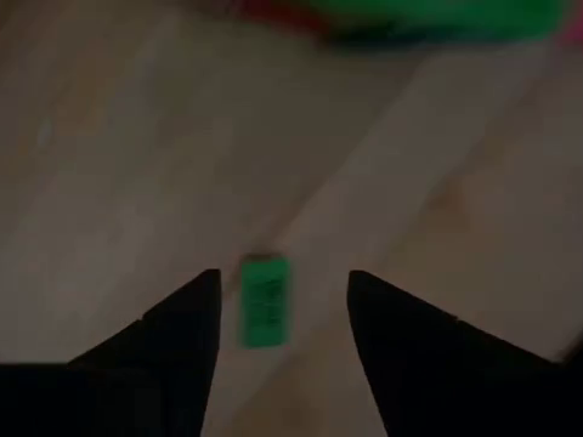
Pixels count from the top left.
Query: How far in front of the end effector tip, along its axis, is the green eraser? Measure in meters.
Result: 0.073 m
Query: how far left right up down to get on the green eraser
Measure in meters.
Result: 0.005 m to the left; 0.047 m down
